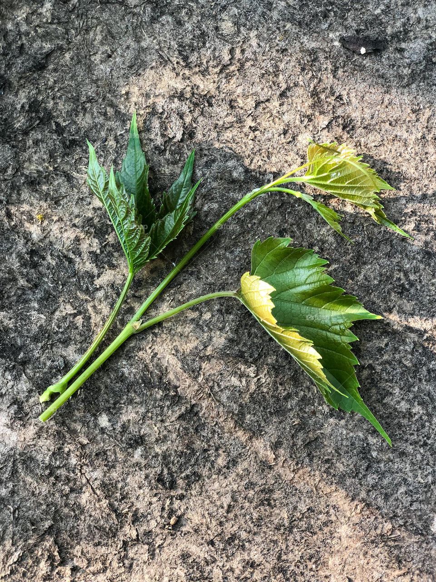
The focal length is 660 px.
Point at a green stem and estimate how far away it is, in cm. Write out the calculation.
Location: (163, 286)
Endpoints: (42, 418), (307, 162)
Span in the image = sqrt((307 - 42)^2 + (418 - 162)^2) = 368 px
True span ≈ 16.9 cm
Distance = focal length * true span / span in the image = 660 * 16.9 / 368 = 30.3 cm
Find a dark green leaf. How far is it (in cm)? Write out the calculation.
Location: (120, 212)
Endpoints: (88, 141), (144, 263)
Span in the image = sqrt((144 - 88)^2 + (263 - 141)^2) = 134 px
True span ≈ 5.9 cm
Distance = focal length * true span / span in the image = 660 * 5.9 / 134 = 29.1 cm
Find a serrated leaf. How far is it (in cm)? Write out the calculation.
Location: (307, 318)
Endpoints: (259, 241), (389, 442)
Span in the image = sqrt((389 - 259)^2 + (442 - 241)^2) = 239 px
True span ≈ 10.6 cm
Distance = focal length * true span / span in the image = 660 * 10.6 / 239 = 29.3 cm
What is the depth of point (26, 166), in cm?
31.4
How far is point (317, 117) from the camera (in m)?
0.322
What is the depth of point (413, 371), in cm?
31.1
